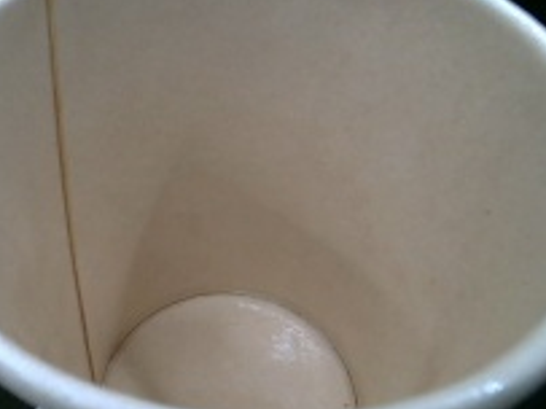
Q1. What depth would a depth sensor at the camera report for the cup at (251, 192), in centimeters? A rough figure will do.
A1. 13 cm

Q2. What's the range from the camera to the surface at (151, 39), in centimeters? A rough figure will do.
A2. 9 cm

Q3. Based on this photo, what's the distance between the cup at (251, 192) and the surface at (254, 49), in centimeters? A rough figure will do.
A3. 4 cm

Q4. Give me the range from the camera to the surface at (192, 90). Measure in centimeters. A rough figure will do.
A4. 10 cm

